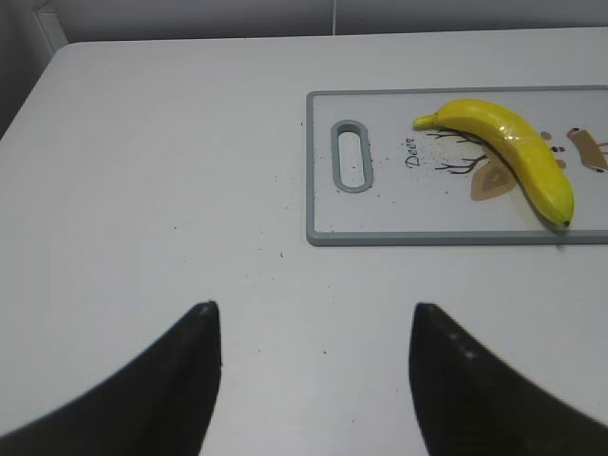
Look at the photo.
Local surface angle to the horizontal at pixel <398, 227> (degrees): 4 degrees
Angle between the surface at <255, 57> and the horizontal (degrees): 0 degrees
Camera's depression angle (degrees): 52 degrees
